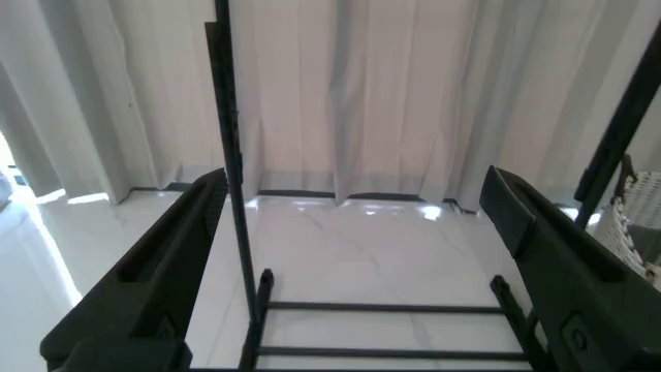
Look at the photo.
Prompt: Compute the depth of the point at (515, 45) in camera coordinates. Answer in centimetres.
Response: ~109.3 cm

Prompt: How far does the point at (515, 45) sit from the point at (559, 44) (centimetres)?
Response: ~16.7 cm

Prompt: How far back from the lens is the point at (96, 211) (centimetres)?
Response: ~133.3 cm

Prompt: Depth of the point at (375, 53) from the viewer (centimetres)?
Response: ~123.0 cm

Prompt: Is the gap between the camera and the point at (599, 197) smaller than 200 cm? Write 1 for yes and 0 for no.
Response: 1

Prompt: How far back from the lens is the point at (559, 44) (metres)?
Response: ~1.122 m

